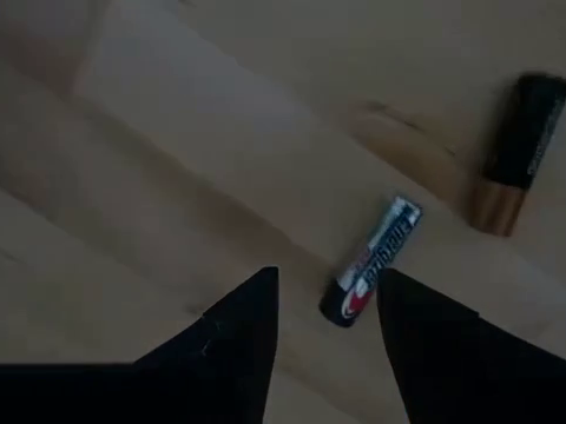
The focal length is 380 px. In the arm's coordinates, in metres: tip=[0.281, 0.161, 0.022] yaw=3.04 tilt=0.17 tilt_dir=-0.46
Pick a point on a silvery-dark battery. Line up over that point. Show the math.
Silvery-dark battery: at (350, 292)
Spot straight below the gripper: (338, 240)
Error right in the picture ≈ 0.006 m
Error up in the picture ≈ -0.016 m
Picture right, in the arm's axes = (cos(yaw), sin(yaw)) = (cos(3.04), sin(3.04)) = (-0.995, 0.101)
Picture up, in the arm's axes = (-sin(yaw), cos(yaw)) = (-0.101, -0.995)
Move = error right × picture right + error up × picture up = 0.006 × (-0.995, 0.101) + (-0.016) × (-0.101, -0.995) = (-0.004, 0.017) m
Goal = tip + move = (0.281, 0.161) + (-0.004, 0.017) = (0.277, 0.178) m
Distance to move = √((-0.004)² + 0.017²) = 0.017 m
Lined up to begin with (within 0.02 m)? 0.017 < 0.02, so yes
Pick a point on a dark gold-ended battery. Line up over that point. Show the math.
Dark gold-ended battery: at (541, 90)
Spot straight below the gripper: (338, 240)
Error right in the picture ≈ 0.057 m
Error up in the picture ≈ 0.052 m
Picture right, in the arm's axes = (cos(yaw), sin(yaw)) = (cos(3.04), sin(3.04)) = (-0.995, 0.101)
Picture up, in the arm's axes = (-sin(yaw), cos(yaw)) = (-0.101, -0.995)
Move = error right × picture right + error up × picture up = 0.057 × (-0.995, 0.101) + 0.052 × (-0.101, -0.995) = (-0.062, -0.046) m
Goal = tip + move = (0.281, 0.161) + (-0.062, -0.046) = (0.219, 0.115) m
Distance to move = √((-0.062)² + (-0.046)²) = 0.077 m
Lined up to begin with (within 0.02 m)? 0.077 ≥ 0.02, so no
